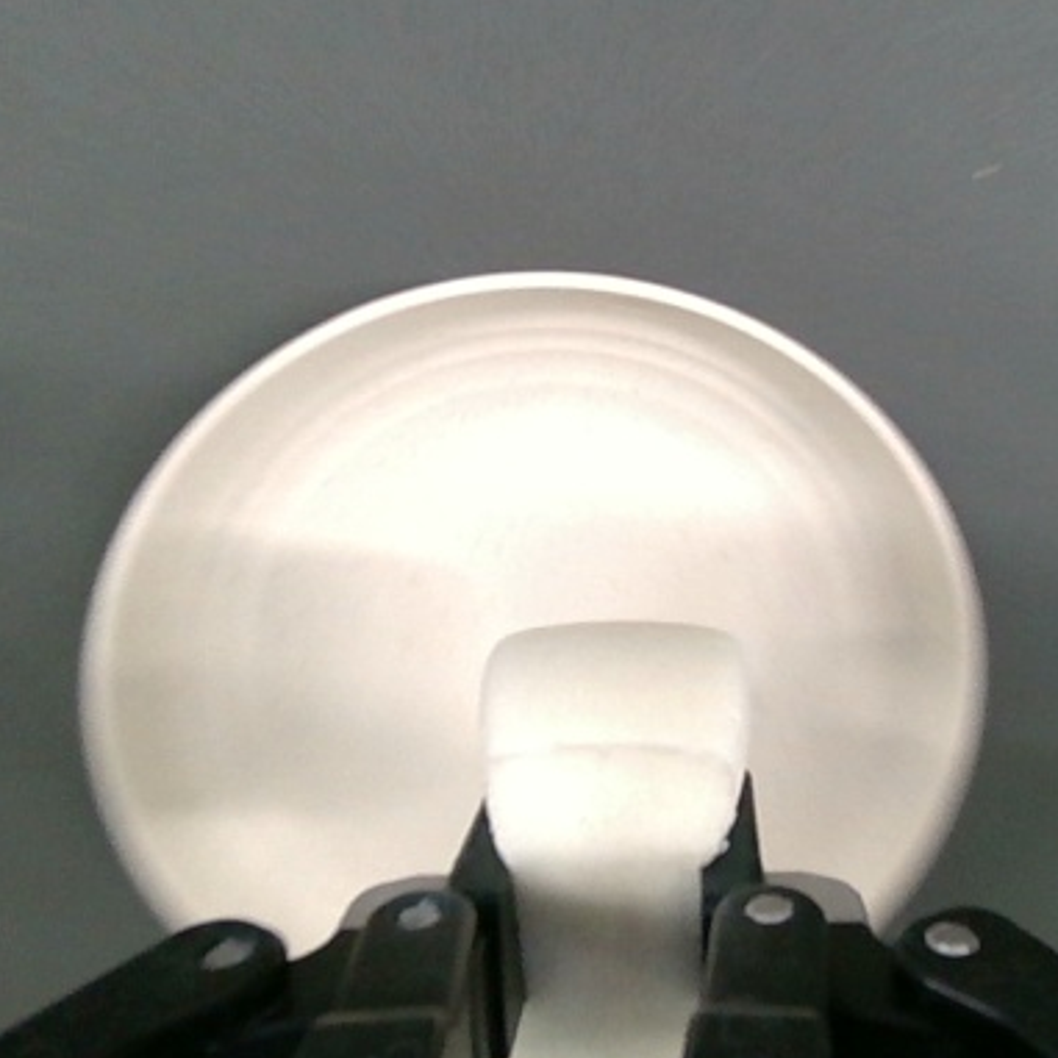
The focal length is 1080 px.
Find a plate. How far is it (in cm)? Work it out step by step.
Location: (481, 459)
Edges: (88, 629), (972, 582)
Size in pixels = sqrt((972 - 88)^2 + (629 - 582)^2) = 885 px
True size ≈ 19.7 cm
Distance = focal length * true size / size in pixels = 1080 * 19.7 / 885 = 24.0 cm
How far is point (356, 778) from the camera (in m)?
0.268
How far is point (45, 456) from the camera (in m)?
0.247
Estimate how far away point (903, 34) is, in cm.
24.6
